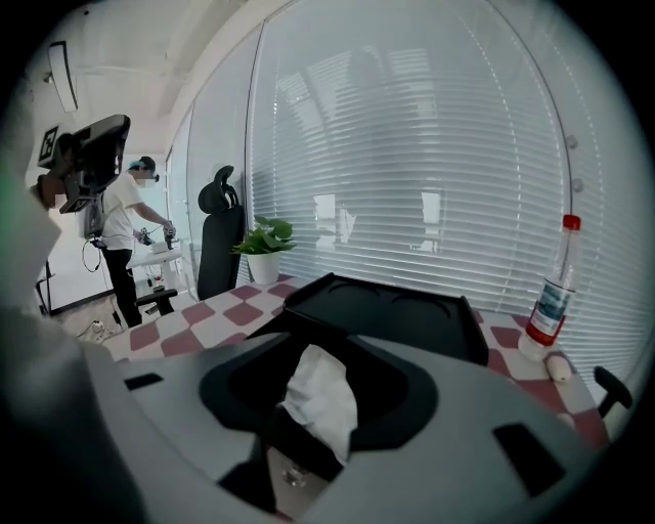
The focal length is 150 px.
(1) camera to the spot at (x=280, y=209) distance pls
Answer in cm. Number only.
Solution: 57.3
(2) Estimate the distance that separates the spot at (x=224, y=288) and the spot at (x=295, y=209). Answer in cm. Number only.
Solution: 38.3
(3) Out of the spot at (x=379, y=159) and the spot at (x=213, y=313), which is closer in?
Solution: spot at (x=213, y=313)
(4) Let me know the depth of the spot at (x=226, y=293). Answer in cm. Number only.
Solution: 40.1
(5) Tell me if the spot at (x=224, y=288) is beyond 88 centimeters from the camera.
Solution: No.
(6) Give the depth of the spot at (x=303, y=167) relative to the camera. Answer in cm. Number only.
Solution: 47.8
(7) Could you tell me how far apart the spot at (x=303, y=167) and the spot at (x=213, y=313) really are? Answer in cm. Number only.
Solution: 50.9
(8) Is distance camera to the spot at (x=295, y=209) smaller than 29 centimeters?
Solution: No.
